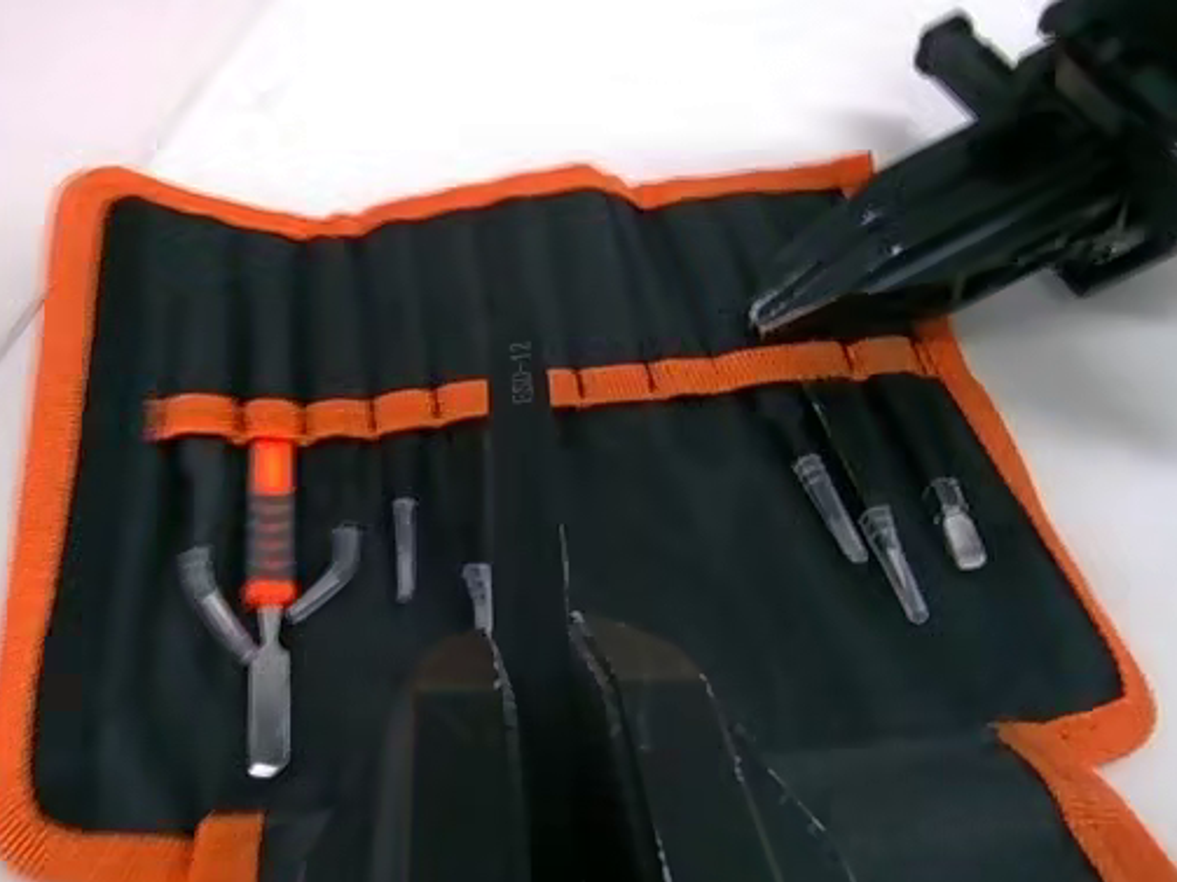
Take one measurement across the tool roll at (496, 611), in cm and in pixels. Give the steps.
Real size: about 22.0 cm
Edges: (7, 619), (1093, 602)
Size in the image = sqrt((1093 - 7)^2 + (619 - 602)^2) = 1086 px
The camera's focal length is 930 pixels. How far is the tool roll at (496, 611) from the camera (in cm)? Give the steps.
Depth = focal length * real size / size in the image = 930 * 22.0 / 1086 = 18.8 cm
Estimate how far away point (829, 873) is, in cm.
6.2
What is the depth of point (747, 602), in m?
0.188
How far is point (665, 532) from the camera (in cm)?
19.6
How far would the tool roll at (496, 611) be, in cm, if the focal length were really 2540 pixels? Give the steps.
Depth = focal length * real size / size in the image = 2540 * 22.0 / 1086 = 51.5 cm
